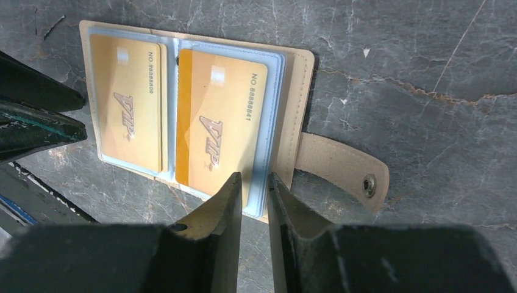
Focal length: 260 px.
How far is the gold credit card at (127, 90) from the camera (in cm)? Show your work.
Physical span ≈ 8.4 cm
Edge pixels: (127, 39), (129, 162)
Span in the image = √((129 - 127)² + (162 - 39)²) = 123 px
Distance = focal length · physical span / span in the image = 260 · 8.4 / 123 = 17.8 cm
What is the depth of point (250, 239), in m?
0.179
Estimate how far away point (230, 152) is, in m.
0.152
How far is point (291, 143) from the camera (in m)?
0.143
